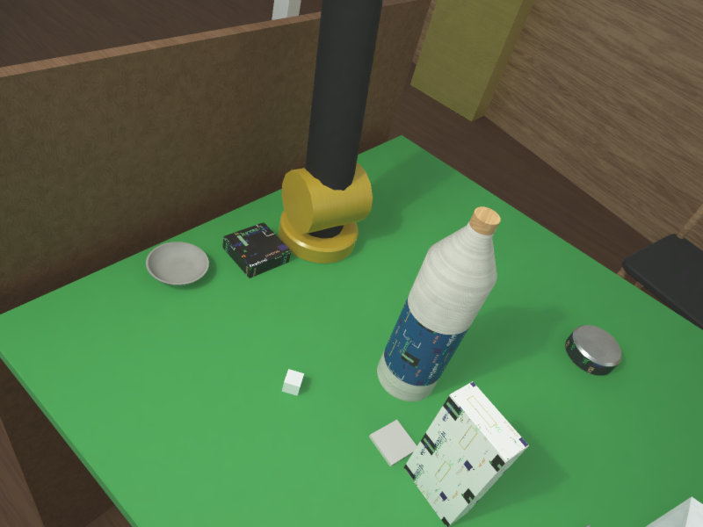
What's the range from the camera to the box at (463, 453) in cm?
60.1cm.
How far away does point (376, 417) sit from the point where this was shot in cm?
75.4cm.
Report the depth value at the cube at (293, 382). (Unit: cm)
73.8cm.
